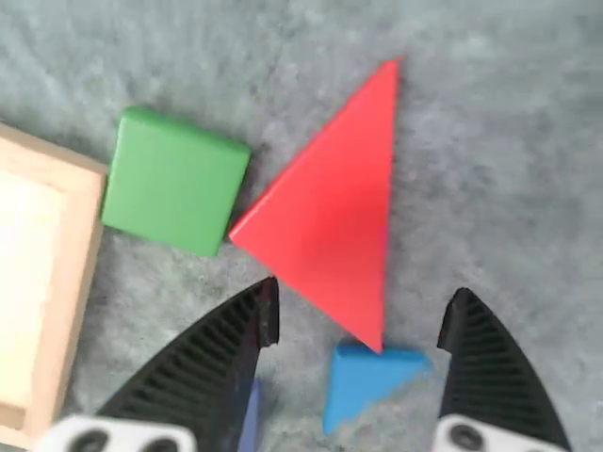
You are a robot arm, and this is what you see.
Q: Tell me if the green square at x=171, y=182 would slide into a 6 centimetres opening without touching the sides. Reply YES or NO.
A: YES.
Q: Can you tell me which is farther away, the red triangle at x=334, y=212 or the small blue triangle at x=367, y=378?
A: The small blue triangle.
